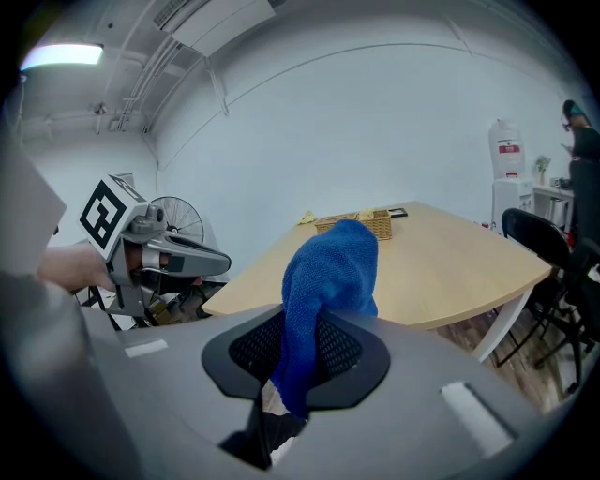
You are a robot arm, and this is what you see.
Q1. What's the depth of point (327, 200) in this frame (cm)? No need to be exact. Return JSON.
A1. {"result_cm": 112}

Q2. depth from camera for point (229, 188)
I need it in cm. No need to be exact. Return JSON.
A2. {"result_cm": 138}

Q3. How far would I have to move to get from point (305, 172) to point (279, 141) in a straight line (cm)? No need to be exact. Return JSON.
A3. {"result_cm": 36}

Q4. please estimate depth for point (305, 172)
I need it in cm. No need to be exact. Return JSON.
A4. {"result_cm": 110}

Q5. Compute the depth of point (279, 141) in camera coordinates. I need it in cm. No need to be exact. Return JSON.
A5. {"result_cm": 107}

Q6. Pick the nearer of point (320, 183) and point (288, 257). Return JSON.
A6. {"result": "point (288, 257)"}

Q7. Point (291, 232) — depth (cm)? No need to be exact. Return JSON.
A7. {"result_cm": 100}

